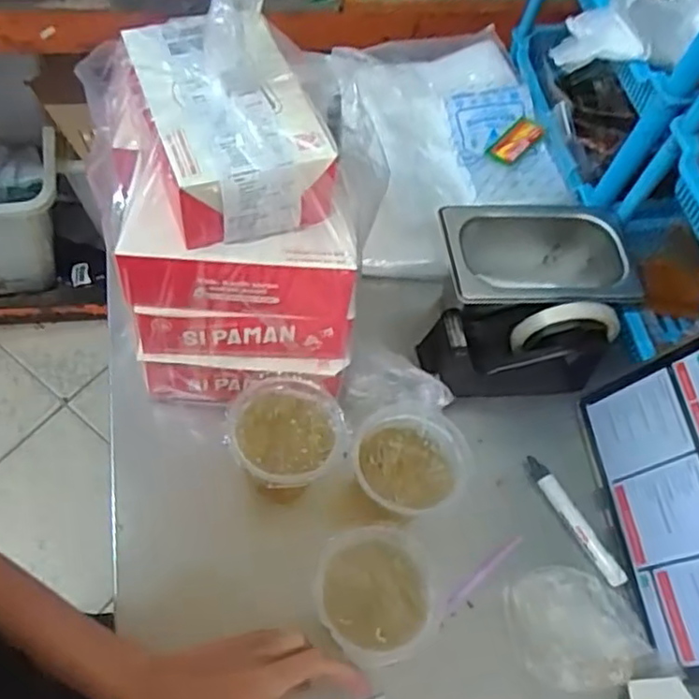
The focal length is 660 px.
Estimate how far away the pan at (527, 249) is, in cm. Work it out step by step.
Edge pixels: (449, 265), (636, 264)
Physical size across the line of sight: about 18.2 cm
Size in the image = sqrt((636 - 449)^2 + (265 - 264)^2) = 187 px
Distance = focal length * physical size / size in the image = 660 * 18.2 / 187 = 64.2 cm
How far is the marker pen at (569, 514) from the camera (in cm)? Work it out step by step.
Edge pixels: (526, 456), (622, 586)
Physical size across the line of sight: about 14.2 cm
Size in the image = sqrt((622 - 526)^2 + (586 - 456)^2) = 162 px
Distance = focal length * physical size / size in the image = 660 * 14.2 / 162 = 57.9 cm
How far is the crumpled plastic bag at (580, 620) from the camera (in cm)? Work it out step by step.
Edge pixels: (525, 666), (677, 666)
Physical size across the line of sight: about 12.2 cm
Size in the image = 677 - 525 = 152 px
Distance = focal length * physical size / size in the image = 660 * 12.2 / 152 = 53.0 cm
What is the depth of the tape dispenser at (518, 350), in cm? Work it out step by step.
Edge pixels: (415, 348), (615, 340)
Physical size across the line of sight: about 18.5 cm
Size in the image = sqrt((615 - 415)^2 + (348 - 340)^2) = 200 px
Distance = focal length * physical size / size in the image = 660 * 18.5 / 200 = 61.0 cm
